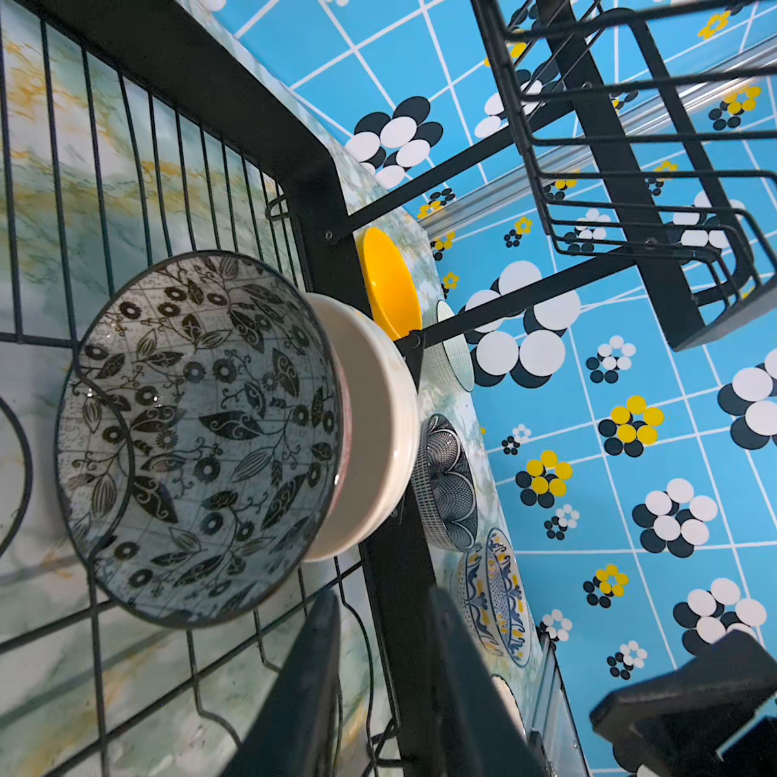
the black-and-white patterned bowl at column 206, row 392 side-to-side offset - left: 76 millimetres
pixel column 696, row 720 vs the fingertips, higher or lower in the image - lower
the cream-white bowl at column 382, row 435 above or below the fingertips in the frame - above
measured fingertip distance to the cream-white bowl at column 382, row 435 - 86 millimetres
